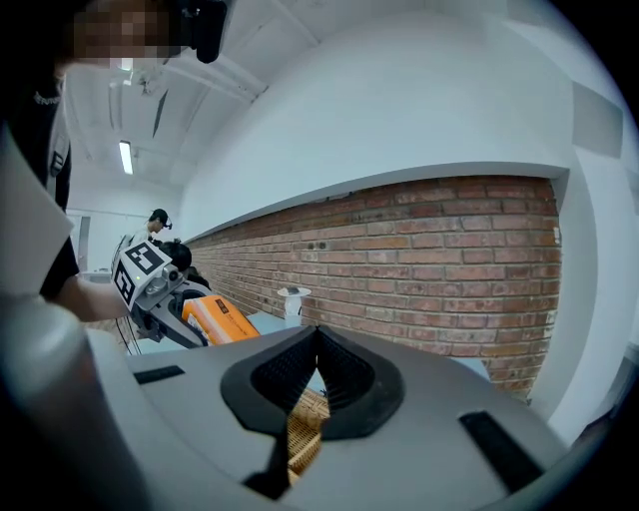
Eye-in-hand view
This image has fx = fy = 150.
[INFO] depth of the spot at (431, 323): 45 cm
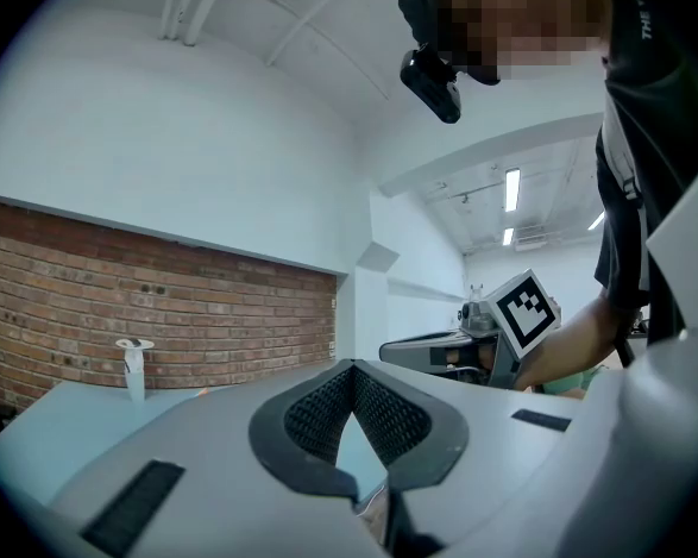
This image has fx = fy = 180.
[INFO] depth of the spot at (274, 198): 90 cm
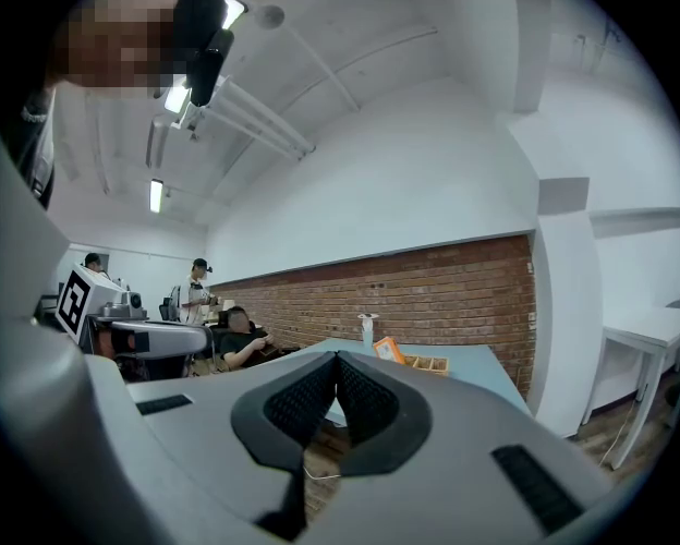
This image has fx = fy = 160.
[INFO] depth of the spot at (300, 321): 167 cm
